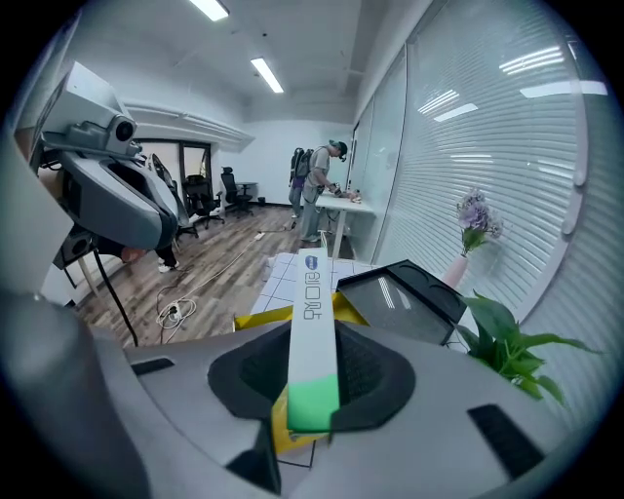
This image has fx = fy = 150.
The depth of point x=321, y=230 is 2.743 m.
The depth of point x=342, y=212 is 1.536 m.
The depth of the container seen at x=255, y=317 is 0.227 m.
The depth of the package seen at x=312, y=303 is 0.095 m.
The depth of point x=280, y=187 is 3.860 m.
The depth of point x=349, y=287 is 0.293 m.
